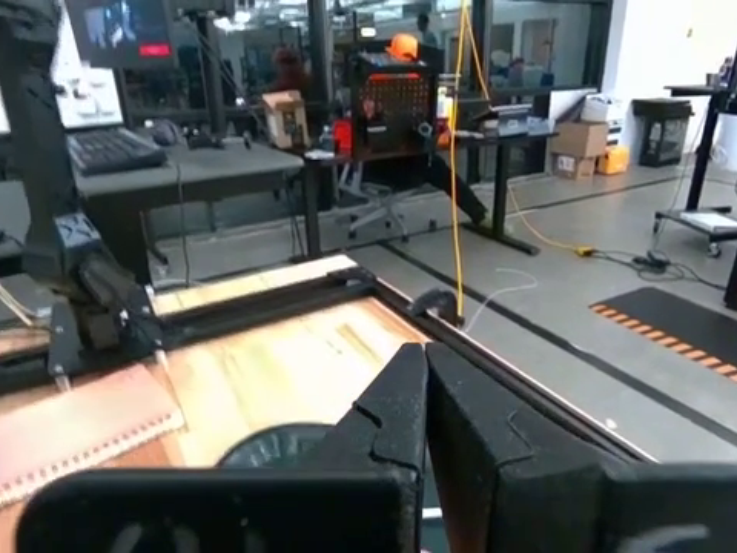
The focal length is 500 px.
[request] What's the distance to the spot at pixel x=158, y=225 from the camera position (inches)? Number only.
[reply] 132.8
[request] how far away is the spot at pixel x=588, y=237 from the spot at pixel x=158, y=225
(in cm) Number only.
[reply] 298.6
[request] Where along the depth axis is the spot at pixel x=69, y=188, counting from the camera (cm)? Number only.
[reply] 54.1
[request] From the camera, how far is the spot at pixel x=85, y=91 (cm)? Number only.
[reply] 237.1
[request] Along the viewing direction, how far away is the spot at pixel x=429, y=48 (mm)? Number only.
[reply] 2326
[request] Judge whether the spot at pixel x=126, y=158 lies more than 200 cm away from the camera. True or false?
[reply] false
